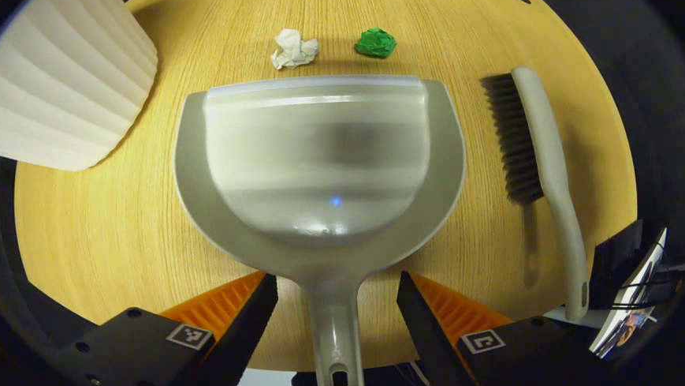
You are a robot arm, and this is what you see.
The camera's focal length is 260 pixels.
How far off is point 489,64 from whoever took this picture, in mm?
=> approx. 233 mm
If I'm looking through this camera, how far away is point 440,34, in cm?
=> approx. 23.0 cm
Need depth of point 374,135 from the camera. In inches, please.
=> approx. 7.0 in
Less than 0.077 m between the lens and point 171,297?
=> no
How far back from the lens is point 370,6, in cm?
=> approx. 22.4 cm
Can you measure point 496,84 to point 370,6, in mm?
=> approx. 184 mm
